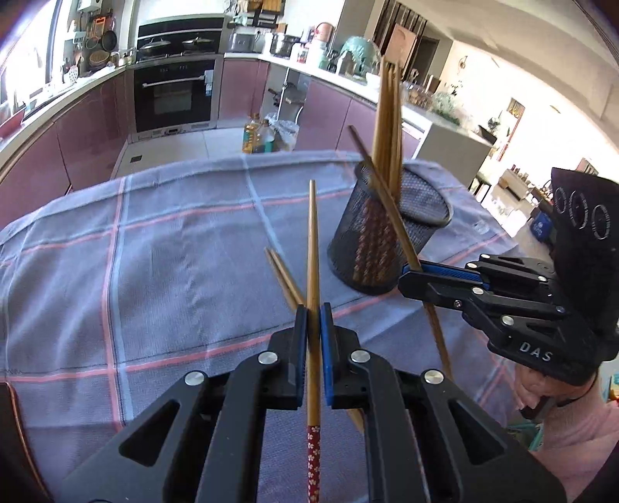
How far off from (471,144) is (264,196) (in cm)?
96.9

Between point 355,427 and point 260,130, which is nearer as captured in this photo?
point 355,427

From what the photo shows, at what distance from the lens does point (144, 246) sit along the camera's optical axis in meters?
0.19

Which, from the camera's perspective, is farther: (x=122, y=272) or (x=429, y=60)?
(x=429, y=60)

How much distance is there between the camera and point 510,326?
8.1 cm

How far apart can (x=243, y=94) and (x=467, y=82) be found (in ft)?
13.94

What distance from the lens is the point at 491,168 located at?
3513mm

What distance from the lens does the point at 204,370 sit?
0.14 metres

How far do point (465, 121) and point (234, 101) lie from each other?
1.97 meters

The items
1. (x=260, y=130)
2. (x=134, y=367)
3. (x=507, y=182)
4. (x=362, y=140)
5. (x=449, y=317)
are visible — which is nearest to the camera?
(x=134, y=367)

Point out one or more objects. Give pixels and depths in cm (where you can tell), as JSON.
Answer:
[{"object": "bamboo chopstick", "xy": [312, 247], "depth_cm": 15.8}, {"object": "oven", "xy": [174, 92], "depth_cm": 150.8}, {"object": "blue-grey checked cloth", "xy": [154, 250], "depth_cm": 18.9}, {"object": "black mesh holder", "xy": [387, 240]}]

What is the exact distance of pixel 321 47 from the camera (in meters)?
1.24

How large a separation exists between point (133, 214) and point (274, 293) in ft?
0.60

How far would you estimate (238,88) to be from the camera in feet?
5.87

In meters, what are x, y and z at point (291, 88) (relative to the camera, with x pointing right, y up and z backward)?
(-0.147, 1.132, -1.404)

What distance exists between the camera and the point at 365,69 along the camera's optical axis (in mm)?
1266

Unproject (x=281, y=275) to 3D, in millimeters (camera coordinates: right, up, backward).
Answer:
(-27, -24, -213)

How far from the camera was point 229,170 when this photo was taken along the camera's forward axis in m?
0.29
